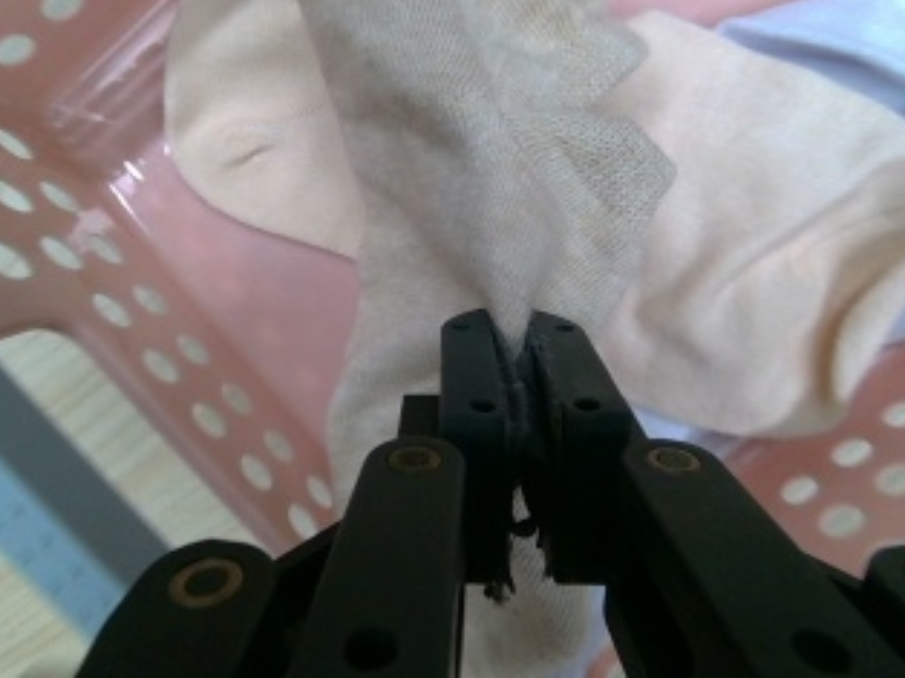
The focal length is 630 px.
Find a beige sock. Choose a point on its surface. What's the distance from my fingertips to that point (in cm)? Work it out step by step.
Where the fingertips would meet: pixel (505, 373), depth ≈ 11.4 cm
Beige sock: pixel (805, 220), depth ≈ 13.4 cm
Ahead = object depth - fingertip depth = 13.4 - 11.4 = 2.0 cm
Right of the fingertips ≈ 6.6 cm
Down from the fingertips ≈ -3.1 cm
Total distance = √(ahead² + right² + down²) = √(2.0² + 6.6² + (-3.1)²) = 7.6 cm
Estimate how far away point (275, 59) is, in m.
0.149
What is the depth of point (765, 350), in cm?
14.4
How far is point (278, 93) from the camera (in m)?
0.153
